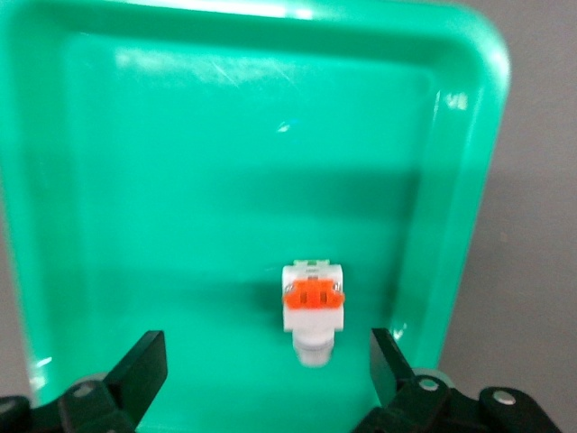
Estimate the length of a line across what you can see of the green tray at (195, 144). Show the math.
Physical size ≈ 26.3 cm
Edge pixels: (7, 216), (475, 216)
Size in the image = 475 - 7 = 468 px
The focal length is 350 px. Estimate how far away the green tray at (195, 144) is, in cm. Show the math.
Depth = focal length · physical size / size in the image = 350 · 26.3 / 468 = 19.7 cm
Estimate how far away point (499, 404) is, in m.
0.094
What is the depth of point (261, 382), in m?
0.263
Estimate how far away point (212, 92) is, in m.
0.200
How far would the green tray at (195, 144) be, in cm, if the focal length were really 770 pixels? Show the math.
Depth = focal length · physical size / size in the image = 770 · 26.3 / 468 = 43.3 cm
